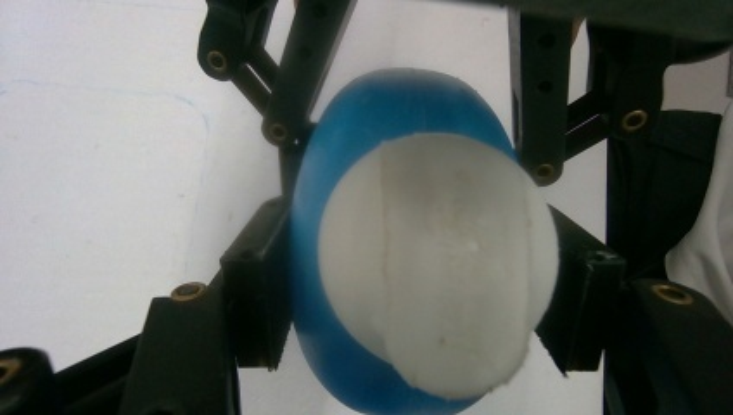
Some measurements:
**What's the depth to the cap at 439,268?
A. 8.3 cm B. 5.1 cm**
B

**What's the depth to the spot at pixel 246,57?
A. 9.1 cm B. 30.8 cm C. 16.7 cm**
A

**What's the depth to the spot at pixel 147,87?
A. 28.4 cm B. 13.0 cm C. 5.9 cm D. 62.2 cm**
A

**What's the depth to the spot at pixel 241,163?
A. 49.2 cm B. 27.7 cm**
B

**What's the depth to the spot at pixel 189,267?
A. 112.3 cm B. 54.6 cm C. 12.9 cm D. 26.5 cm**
D

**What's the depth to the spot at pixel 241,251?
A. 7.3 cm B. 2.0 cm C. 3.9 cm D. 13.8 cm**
A

